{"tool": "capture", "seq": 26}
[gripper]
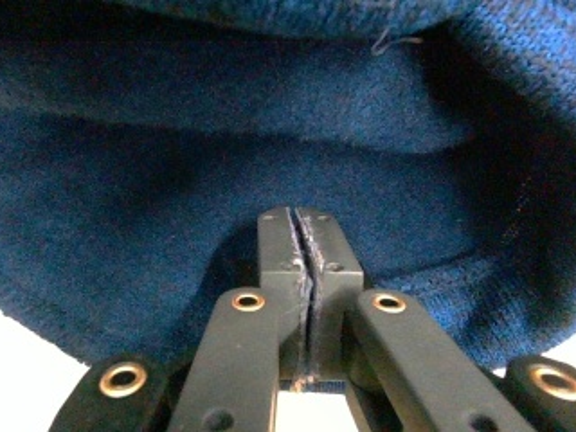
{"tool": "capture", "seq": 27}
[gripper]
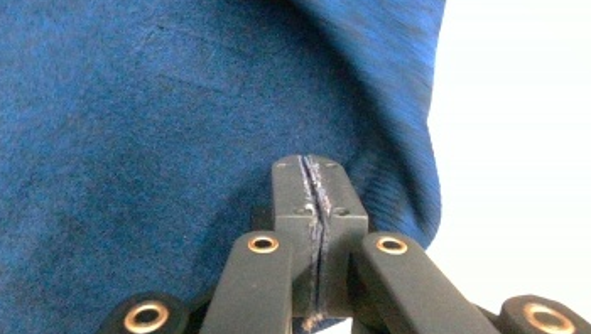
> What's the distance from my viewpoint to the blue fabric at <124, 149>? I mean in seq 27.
About 112 mm
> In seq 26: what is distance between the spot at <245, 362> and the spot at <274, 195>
About 57 mm
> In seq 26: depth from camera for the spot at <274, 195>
About 108 mm
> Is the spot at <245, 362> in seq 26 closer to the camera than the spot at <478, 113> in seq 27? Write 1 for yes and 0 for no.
1
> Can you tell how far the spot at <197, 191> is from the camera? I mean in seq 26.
About 107 mm
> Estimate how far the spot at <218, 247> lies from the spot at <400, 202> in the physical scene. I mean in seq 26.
About 52 mm
